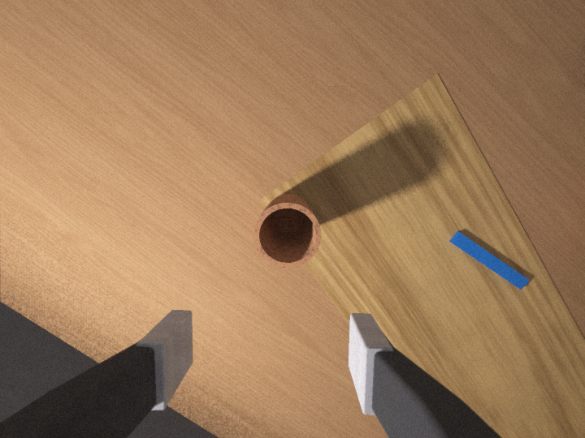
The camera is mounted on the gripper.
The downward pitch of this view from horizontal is 78 degrees.
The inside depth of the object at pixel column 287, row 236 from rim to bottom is 7.5 centimeters.
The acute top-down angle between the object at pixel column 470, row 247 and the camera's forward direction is 55 degrees.
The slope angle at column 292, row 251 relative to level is 88 degrees.
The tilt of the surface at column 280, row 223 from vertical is 90 degrees.
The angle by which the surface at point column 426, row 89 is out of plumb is 90 degrees.
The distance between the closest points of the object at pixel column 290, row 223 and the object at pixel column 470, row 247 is 14.8 centimeters.
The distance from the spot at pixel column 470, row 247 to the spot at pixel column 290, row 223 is 18.7 centimeters.
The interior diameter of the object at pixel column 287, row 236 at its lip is 4.2 centimeters.
